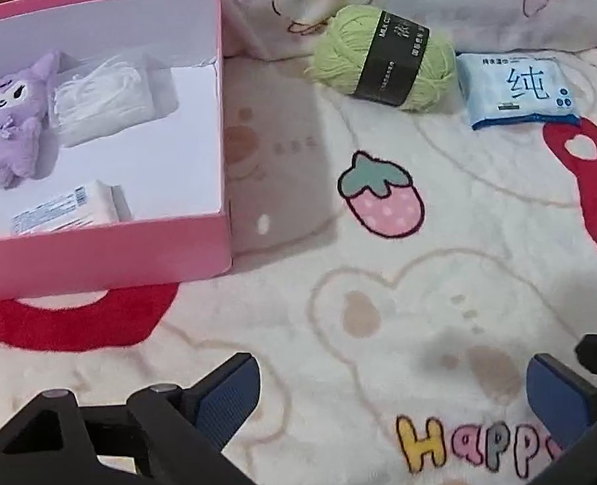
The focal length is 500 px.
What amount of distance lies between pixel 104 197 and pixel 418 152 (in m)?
0.26

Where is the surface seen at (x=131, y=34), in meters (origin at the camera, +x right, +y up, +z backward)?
(-0.147, 0.173, -0.381)

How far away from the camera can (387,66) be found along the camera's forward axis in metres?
0.38

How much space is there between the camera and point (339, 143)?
1.358ft

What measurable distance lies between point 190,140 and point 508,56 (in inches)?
13.15

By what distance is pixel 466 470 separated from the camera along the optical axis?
1.005 feet

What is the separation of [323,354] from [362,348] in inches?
1.13

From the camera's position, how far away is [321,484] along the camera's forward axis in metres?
0.30

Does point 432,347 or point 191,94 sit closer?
point 432,347

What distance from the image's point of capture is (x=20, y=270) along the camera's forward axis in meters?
0.29

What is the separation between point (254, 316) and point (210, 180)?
0.12m

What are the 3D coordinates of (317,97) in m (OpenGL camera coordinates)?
(0.014, 0.128, -0.428)

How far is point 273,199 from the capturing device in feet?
1.28

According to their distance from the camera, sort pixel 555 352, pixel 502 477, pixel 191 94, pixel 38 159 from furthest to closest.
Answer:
pixel 191 94 → pixel 38 159 → pixel 555 352 → pixel 502 477

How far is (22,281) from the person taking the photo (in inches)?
12.26

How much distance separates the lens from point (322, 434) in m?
0.32

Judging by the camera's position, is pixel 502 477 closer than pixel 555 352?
Yes

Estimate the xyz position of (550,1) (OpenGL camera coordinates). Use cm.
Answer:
(24.4, 24.7, -41.3)

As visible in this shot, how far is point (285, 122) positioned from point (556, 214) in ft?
0.83

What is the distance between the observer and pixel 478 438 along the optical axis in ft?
1.03

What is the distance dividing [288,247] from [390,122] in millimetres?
148

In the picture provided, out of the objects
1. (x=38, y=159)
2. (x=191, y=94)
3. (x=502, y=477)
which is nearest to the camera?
(x=502, y=477)
